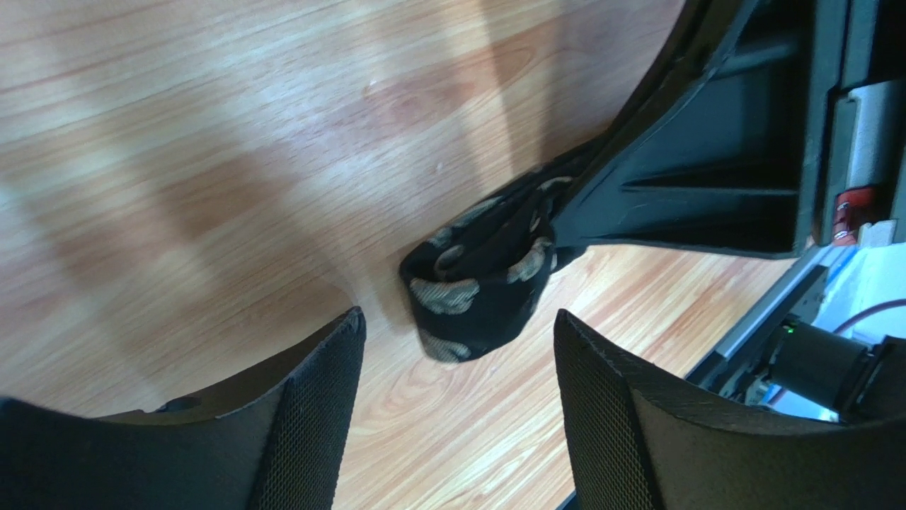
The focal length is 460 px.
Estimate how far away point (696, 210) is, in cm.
15.1
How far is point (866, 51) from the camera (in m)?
0.10
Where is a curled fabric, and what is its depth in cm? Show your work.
Position in the image: (476, 273)
Edge pixels: (478, 202), (539, 299)
Span in pixels = √((539 - 478)² + (299 - 202)²) = 115 px
Real span ≈ 4.1 cm
Depth = focal length × real span / span in pixels = 460 × 4.1 / 115 = 16.4 cm
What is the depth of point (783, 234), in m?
0.14
